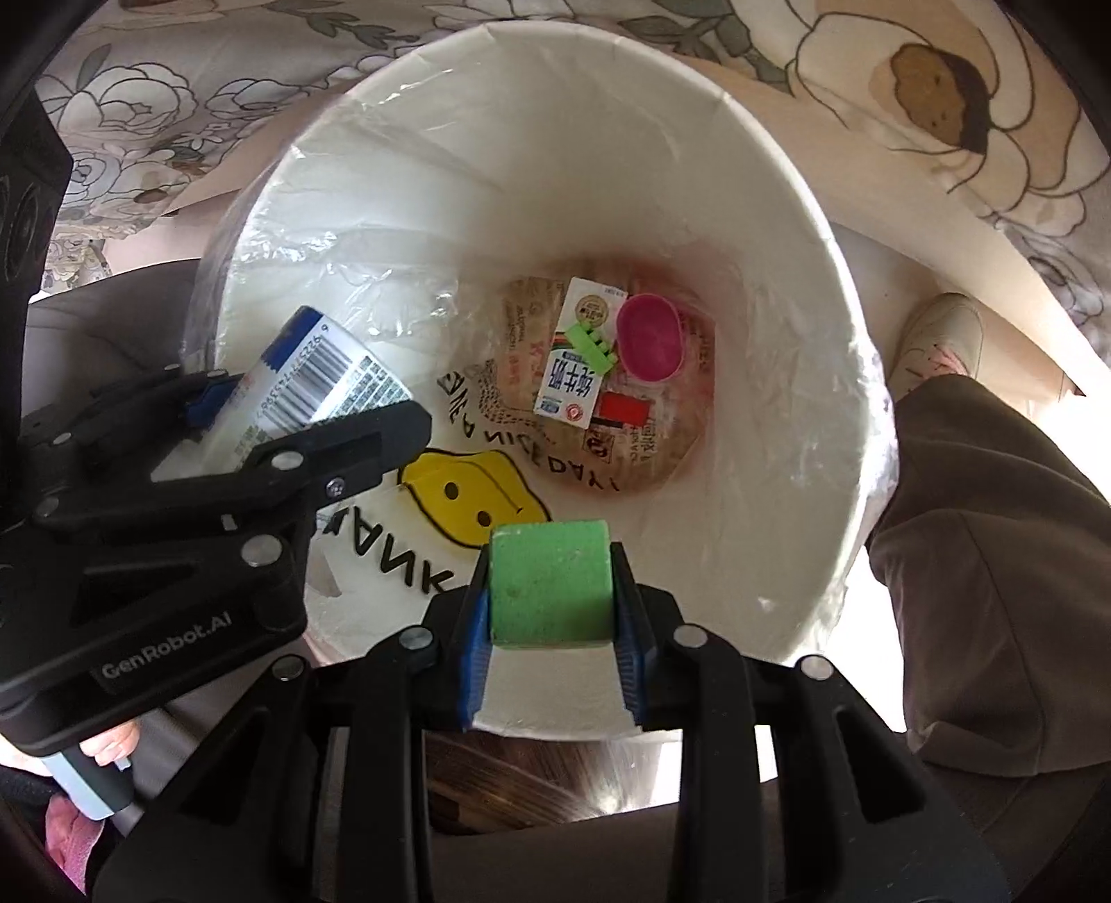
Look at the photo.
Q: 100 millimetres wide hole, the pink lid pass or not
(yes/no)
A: Yes
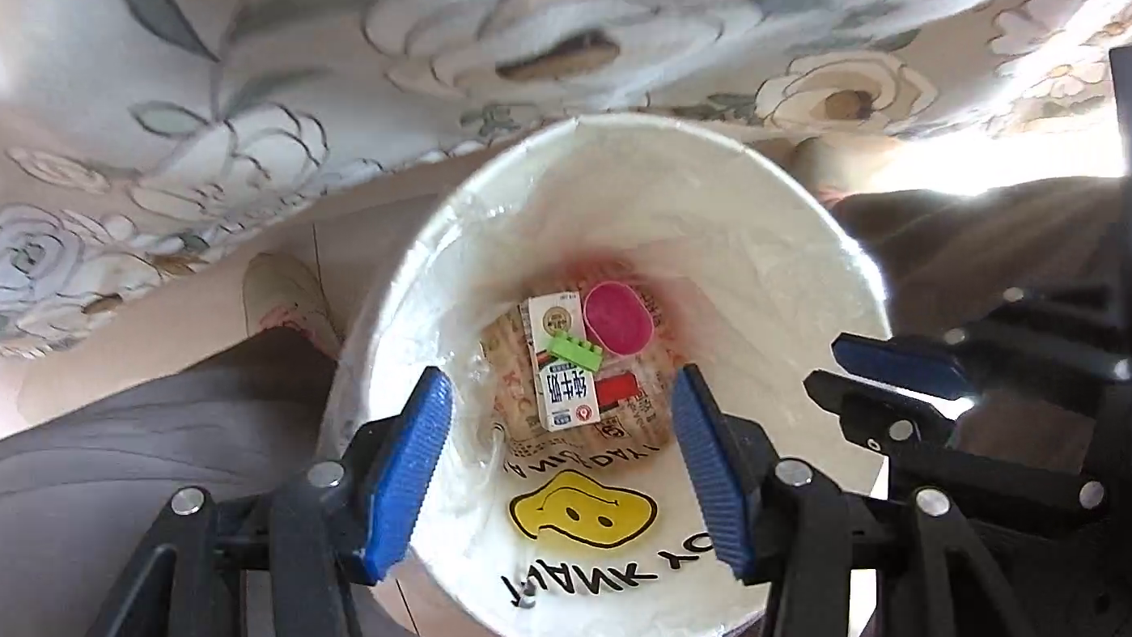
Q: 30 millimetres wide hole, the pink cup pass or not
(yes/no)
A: No
